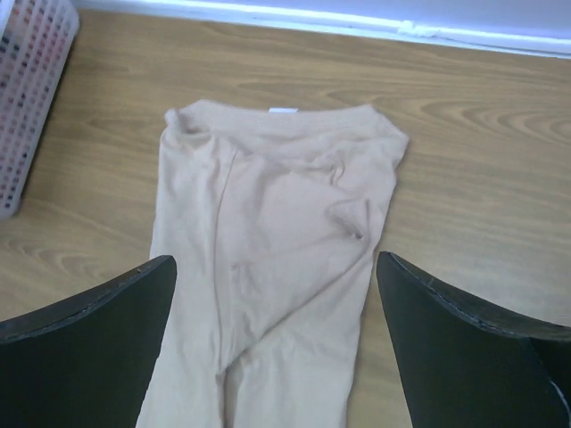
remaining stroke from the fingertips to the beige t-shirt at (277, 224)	134 millimeters
